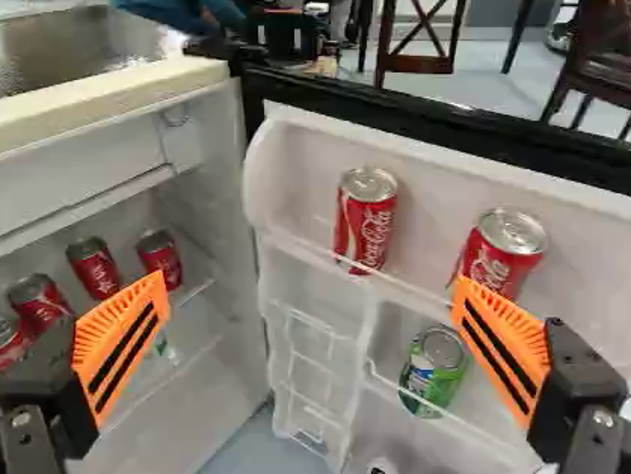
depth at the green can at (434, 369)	16 inches
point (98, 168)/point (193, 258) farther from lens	point (193, 258)
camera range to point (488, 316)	6 inches
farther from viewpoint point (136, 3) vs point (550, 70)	point (550, 70)
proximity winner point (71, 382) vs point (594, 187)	point (71, 382)
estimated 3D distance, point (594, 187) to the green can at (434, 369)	9 inches
